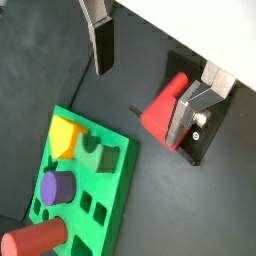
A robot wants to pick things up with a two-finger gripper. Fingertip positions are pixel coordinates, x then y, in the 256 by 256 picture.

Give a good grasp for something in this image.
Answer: [[52, 167], [75, 186]]

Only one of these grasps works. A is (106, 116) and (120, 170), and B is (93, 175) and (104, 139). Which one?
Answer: B

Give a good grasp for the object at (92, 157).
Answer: [[92, 128], [105, 180]]

